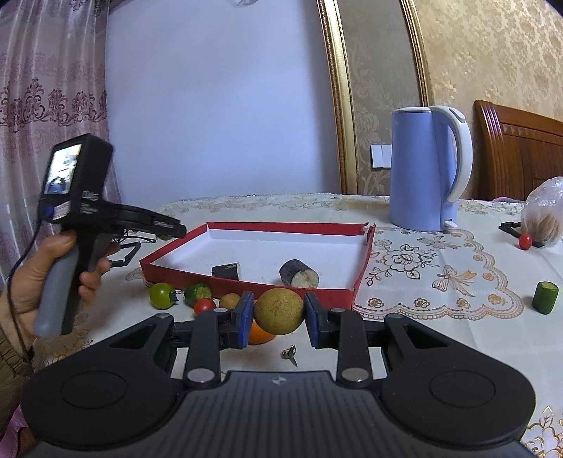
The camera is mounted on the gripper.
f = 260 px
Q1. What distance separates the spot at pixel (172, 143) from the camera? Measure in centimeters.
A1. ~117.3 cm

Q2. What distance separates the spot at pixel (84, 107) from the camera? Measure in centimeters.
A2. ~102.1 cm

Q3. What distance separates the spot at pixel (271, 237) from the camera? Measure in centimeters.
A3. ~46.4 cm

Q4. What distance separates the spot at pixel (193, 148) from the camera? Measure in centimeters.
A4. ~116.3 cm

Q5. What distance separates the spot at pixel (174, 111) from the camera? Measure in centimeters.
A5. ~111.7 cm

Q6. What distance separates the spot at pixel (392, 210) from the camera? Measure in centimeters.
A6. ~49.7 cm

